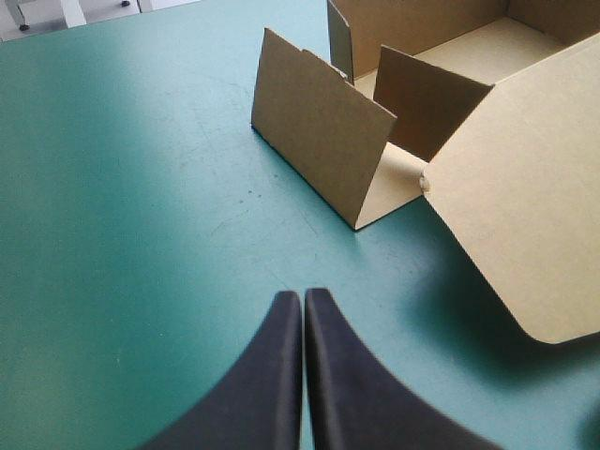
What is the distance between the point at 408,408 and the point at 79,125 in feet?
1.705

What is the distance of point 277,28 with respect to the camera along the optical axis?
0.646 m

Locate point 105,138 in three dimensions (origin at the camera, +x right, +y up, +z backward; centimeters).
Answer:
(-19.9, 6.6, -48.8)

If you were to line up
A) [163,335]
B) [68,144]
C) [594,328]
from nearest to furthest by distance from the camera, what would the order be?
[594,328] → [163,335] → [68,144]

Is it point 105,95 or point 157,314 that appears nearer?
point 157,314

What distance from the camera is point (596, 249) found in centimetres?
25.7

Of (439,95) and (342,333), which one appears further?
(439,95)

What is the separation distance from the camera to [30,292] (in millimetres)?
355

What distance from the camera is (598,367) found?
28.9 centimetres

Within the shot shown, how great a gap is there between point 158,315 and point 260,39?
0.420 meters

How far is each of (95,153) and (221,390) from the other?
1.467 feet

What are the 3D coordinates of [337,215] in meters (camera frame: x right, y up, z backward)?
(0.035, -0.011, -0.392)

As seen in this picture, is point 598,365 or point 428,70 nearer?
point 598,365

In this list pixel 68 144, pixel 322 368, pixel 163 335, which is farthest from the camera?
pixel 68 144

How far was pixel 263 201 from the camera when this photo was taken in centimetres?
40.9

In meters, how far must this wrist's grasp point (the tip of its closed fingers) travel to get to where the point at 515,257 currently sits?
0.195

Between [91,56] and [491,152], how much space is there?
1.765 feet

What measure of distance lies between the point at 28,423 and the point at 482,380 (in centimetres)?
27.9

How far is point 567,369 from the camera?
0.289 m

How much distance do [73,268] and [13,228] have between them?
0.083 meters

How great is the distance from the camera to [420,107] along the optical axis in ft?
1.270

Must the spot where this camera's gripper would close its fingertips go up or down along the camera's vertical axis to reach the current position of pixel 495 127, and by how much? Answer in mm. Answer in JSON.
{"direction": "up", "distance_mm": 77}

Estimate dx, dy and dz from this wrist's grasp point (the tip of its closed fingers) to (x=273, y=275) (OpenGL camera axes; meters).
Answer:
(-0.019, -0.024, -0.232)

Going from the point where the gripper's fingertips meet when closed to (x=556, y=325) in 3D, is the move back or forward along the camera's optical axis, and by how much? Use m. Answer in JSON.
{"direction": "forward", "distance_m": 0.136}

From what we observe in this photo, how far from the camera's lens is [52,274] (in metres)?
0.366

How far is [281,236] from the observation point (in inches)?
14.91

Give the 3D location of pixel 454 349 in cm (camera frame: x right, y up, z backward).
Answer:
(10.2, -9.6, -30.3)
